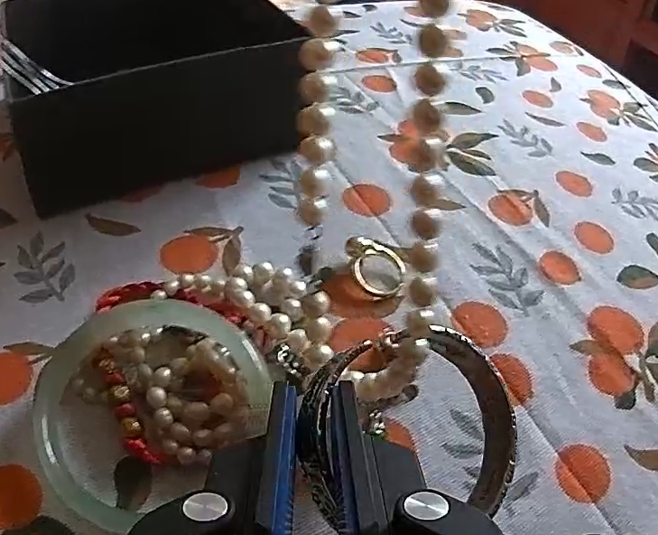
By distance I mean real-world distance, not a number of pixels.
Operator: Distance of point (53,278) relative to point (451,129)? Reply in plain English.
Robot: As the crow flies, point (451,129) to point (53,278) is 20.7 cm.
Operator: Camera-to-point (465,27) range? Reply in plain English.
Robot: The distance between the lens and point (465,27) is 39.3 cm.
Operator: Looking at this photo, what's the depth of point (53,278)? Reply in plain English.
Robot: The distance from the camera to point (53,278) is 18.6 cm.
Operator: Need the farther of point (451,129) and point (245,110) from the camera. Reply in plain English.
Robot: Given point (451,129) and point (245,110), the farther one from the lens is point (451,129).
Operator: By what amount is point (376,149) deeper than point (228,71)? Reply in plain English.
Robot: The extra depth of point (376,149) over point (228,71) is 5.8 cm.
